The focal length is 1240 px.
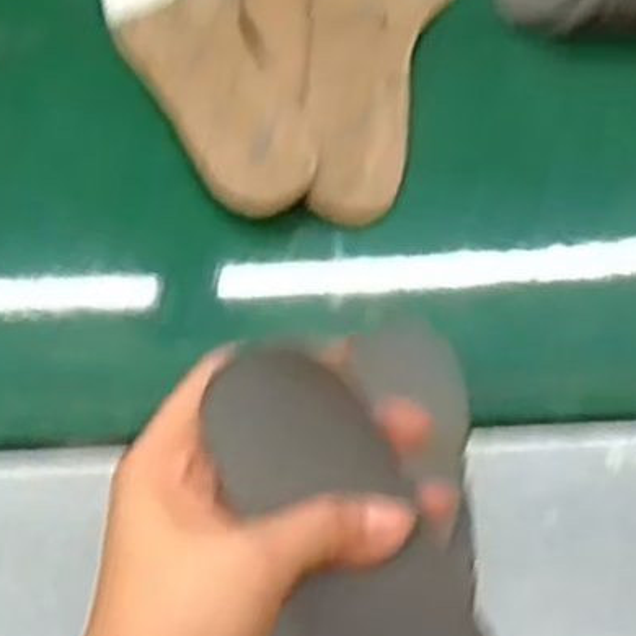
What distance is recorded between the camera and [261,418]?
0.40 meters

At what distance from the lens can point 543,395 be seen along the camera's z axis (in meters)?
0.57

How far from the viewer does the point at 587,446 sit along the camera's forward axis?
542 millimetres

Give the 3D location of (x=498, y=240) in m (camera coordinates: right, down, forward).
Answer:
(0.090, -0.039, 0.630)

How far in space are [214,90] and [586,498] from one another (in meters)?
0.29

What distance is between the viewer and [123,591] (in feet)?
1.20

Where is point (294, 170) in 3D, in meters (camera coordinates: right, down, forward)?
(-0.012, -0.074, 0.622)

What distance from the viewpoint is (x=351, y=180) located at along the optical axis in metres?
0.63

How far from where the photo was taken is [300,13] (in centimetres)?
68.3

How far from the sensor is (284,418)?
0.40 m

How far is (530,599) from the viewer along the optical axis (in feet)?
1.68

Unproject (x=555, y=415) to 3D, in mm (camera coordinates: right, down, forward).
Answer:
(108, 45, 570)

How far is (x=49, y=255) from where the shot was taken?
2.081ft
